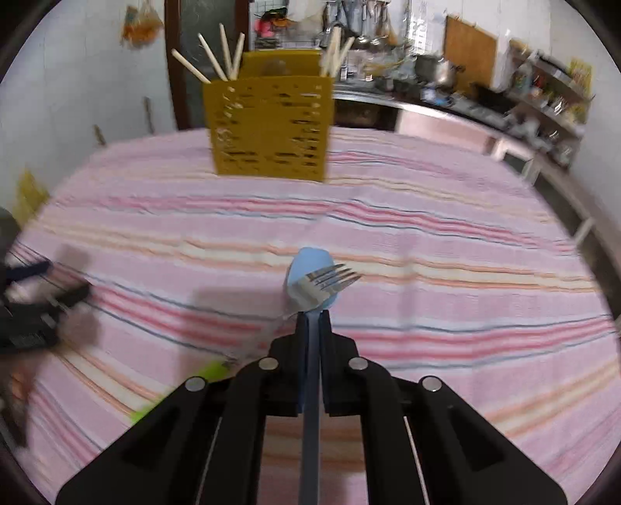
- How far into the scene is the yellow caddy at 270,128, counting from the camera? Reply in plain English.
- In camera coordinates, the yellow caddy at 270,128 has a depth of 0.246 m.
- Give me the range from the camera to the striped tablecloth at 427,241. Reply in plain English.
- The striped tablecloth at 427,241 is at a depth of 0.212 m.
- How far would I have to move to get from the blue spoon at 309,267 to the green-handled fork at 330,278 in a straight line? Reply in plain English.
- The Euclidean distance from the blue spoon at 309,267 to the green-handled fork at 330,278 measures 0.016 m.
